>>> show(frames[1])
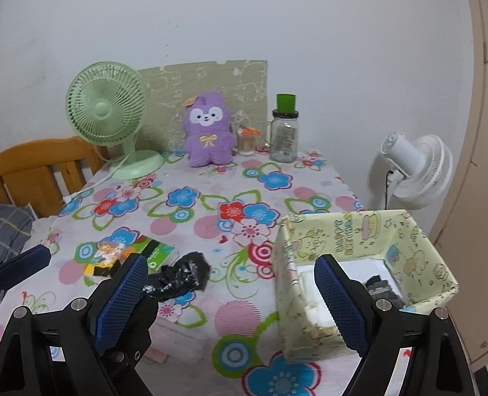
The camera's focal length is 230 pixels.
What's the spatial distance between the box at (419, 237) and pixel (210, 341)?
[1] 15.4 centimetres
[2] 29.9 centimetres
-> [2] 29.9 centimetres
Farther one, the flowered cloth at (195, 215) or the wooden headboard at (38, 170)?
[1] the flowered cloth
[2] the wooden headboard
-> [2] the wooden headboard
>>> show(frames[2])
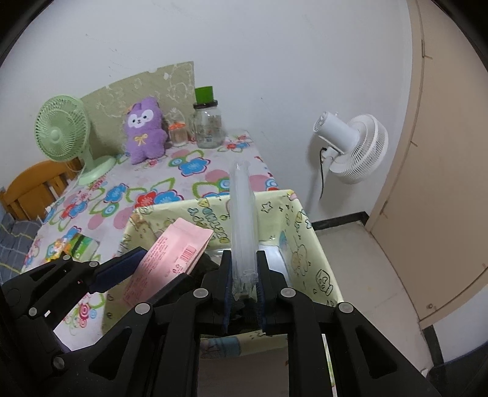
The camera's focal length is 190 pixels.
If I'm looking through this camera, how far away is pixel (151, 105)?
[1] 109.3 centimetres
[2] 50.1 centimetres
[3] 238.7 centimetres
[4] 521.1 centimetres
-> [2] 50.1 centimetres
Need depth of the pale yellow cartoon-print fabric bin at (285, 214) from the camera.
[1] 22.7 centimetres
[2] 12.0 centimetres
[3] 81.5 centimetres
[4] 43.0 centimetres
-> [1] 22.7 centimetres
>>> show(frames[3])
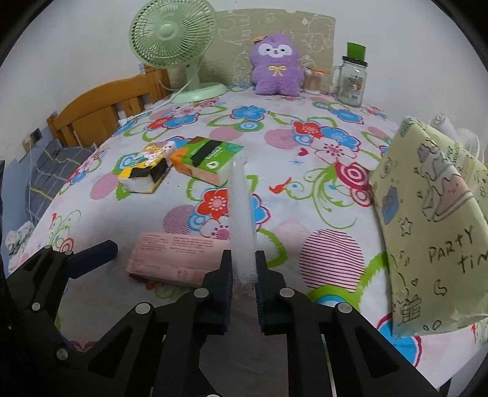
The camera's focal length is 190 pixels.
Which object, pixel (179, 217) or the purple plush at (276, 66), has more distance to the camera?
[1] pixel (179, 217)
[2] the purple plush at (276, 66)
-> [2] the purple plush at (276, 66)
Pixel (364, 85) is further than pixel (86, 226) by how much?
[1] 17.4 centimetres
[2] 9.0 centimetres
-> [1] 17.4 centimetres
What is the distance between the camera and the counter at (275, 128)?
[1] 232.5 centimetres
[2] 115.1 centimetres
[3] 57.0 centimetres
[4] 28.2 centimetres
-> [4] 28.2 centimetres
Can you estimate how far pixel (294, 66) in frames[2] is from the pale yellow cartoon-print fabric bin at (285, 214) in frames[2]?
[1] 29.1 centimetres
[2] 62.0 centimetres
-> [2] 62.0 centimetres
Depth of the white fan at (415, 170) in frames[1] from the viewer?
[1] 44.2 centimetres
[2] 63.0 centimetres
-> [2] 63.0 centimetres
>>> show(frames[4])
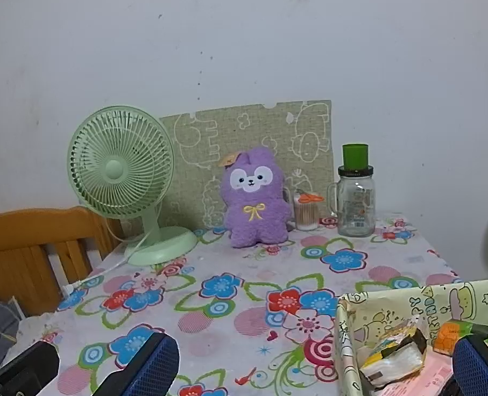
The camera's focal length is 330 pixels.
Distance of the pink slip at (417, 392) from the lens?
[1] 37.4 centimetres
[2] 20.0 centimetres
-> [2] 20.0 centimetres
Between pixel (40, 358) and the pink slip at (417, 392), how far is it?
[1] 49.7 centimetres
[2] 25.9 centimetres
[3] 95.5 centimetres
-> [2] 25.9 centimetres
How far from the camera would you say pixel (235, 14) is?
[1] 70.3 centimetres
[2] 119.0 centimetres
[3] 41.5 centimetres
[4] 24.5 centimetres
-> [1] 70.3 centimetres
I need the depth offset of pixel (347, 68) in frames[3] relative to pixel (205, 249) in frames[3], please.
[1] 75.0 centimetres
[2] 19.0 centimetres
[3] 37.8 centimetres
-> [2] 19.0 centimetres
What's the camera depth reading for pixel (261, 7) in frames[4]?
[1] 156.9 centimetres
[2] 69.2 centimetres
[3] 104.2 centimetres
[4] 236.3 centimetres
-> [2] 69.2 centimetres
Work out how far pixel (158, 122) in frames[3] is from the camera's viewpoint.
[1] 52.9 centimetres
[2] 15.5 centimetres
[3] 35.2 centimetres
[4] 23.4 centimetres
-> [3] 35.2 centimetres
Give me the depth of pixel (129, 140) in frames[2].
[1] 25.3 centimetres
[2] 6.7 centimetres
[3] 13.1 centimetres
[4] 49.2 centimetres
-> [4] 49.2 centimetres
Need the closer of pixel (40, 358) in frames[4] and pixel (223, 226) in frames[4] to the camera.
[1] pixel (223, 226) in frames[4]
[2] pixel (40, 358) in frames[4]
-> [2] pixel (40, 358) in frames[4]
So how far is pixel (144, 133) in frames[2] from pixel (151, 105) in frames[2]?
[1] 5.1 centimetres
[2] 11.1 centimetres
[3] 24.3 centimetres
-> [2] 11.1 centimetres
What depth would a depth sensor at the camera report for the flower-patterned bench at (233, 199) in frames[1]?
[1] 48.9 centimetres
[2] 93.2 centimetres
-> [1] 48.9 centimetres
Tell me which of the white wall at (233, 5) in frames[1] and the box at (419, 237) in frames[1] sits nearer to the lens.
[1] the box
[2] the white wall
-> [1] the box
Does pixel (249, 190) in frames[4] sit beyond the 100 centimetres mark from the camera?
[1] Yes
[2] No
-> [2] No
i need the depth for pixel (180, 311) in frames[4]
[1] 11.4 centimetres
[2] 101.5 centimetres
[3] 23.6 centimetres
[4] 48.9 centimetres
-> [4] 48.9 centimetres
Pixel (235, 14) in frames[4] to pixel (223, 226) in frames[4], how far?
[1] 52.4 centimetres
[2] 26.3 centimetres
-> [1] 52.4 centimetres
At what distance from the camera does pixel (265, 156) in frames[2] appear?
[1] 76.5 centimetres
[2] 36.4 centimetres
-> [1] 76.5 centimetres
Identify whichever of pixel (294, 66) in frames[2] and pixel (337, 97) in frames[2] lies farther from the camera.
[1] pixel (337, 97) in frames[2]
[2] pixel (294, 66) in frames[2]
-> [1] pixel (337, 97) in frames[2]
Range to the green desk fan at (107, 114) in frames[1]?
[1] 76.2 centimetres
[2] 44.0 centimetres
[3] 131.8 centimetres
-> [2] 44.0 centimetres
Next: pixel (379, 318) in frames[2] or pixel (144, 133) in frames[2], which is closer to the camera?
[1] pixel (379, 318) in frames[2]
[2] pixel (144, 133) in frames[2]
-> [2] pixel (144, 133) in frames[2]
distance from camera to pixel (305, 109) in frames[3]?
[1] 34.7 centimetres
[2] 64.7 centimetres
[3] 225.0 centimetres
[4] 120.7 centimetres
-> [1] 34.7 centimetres
